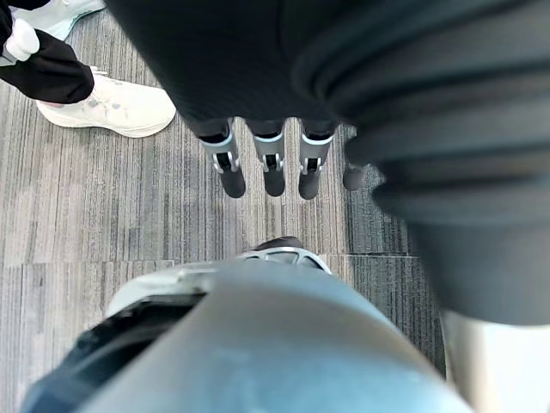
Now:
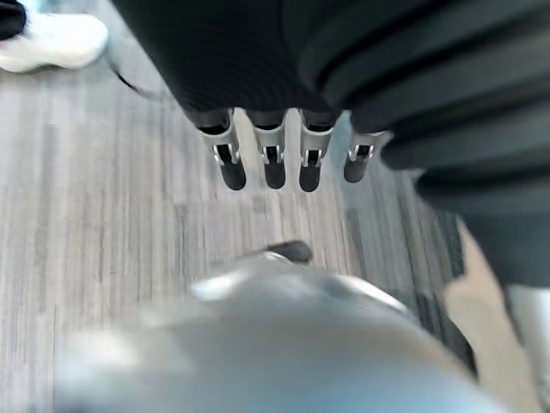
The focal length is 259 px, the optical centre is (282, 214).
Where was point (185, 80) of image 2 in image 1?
on the gripper
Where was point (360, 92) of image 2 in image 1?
on the gripper
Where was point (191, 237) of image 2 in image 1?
hidden
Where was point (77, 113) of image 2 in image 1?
out of view
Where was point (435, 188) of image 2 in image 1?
on the gripper
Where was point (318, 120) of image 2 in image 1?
on the gripper
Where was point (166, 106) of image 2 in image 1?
out of view
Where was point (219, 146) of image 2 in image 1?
on the gripper
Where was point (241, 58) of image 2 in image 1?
on the gripper
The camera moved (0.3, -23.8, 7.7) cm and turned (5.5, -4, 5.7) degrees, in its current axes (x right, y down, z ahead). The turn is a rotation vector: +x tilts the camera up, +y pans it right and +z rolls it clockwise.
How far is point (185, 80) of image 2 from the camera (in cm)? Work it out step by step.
Match in image 1: it moves with the camera, so can't triangulate
Depth by eye ~ 7.5 cm
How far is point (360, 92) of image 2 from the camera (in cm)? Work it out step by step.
Match in image 1: it moves with the camera, so can't triangulate
Depth by eye ~ 5.5 cm
